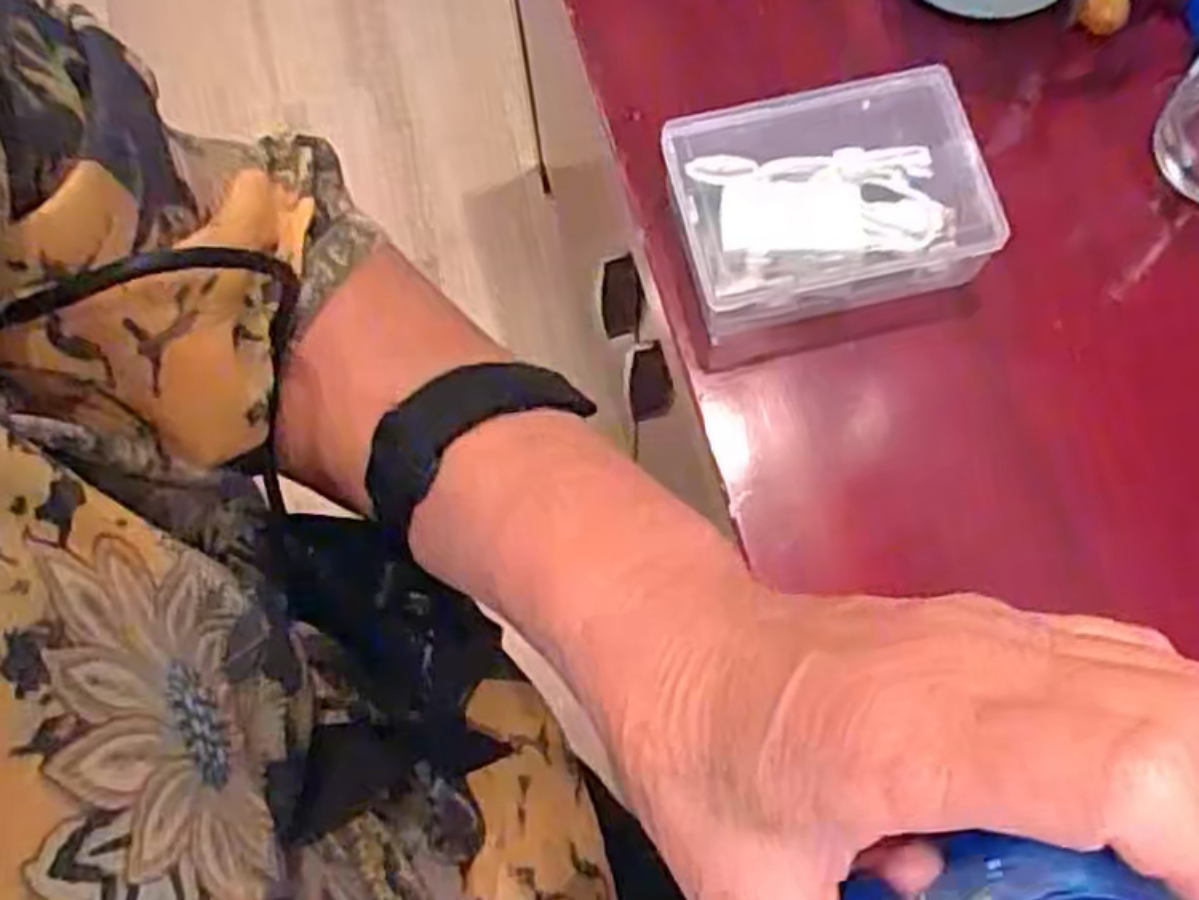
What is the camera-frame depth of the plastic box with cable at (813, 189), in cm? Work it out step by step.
Edges: (682, 241), (986, 165)
True size across the view ~ 13.9 cm
Size in pixels = sqrt((986 - 682)**2 + (241 - 165)**2) = 313 px
Focal length ~ 1030 px
Depth = focal length * true size / size in pixels = 1030 * 13.9 / 313 = 45.7 cm
